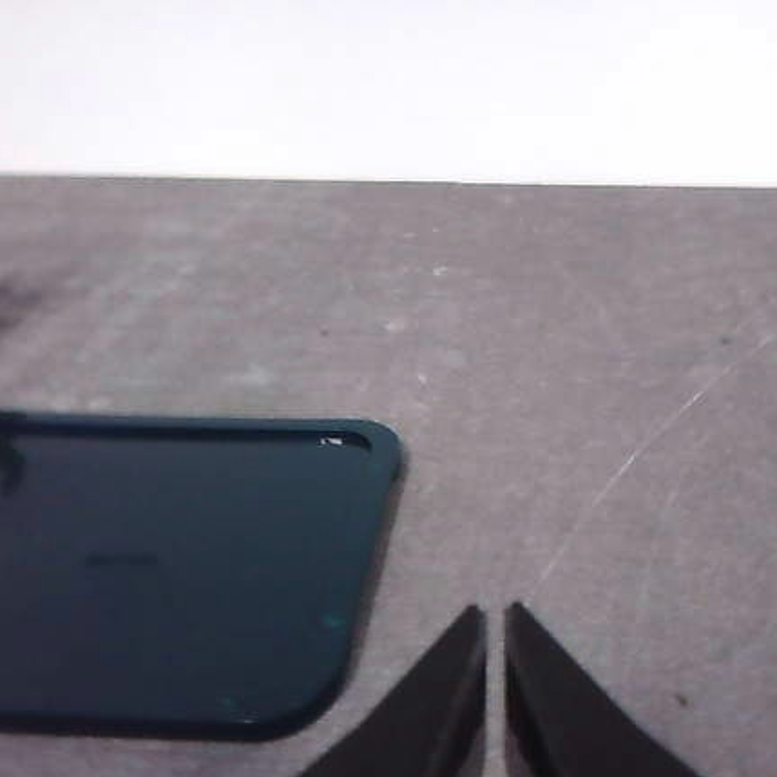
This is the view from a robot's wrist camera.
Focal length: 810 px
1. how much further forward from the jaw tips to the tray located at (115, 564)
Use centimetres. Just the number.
15.8
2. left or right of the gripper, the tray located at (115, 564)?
left
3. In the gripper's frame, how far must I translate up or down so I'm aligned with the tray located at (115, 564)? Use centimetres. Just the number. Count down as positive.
8.2
